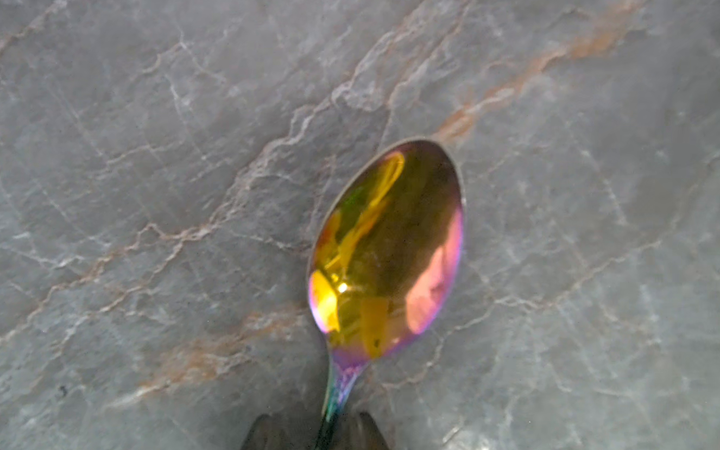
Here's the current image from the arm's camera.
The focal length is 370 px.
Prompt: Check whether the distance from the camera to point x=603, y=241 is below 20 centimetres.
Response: Yes.

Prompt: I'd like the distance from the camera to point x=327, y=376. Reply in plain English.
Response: 9.9 centimetres from the camera.

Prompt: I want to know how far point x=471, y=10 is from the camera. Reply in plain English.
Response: I'd estimate 10.5 centimetres.

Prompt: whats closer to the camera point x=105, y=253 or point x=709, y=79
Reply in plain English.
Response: point x=105, y=253

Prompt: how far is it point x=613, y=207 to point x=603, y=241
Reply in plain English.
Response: It's about 0.9 centimetres.

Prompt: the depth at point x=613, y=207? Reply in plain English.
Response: It's roughly 11.0 centimetres from the lens.

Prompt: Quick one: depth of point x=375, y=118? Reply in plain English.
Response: Roughly 10.1 centimetres from the viewpoint.

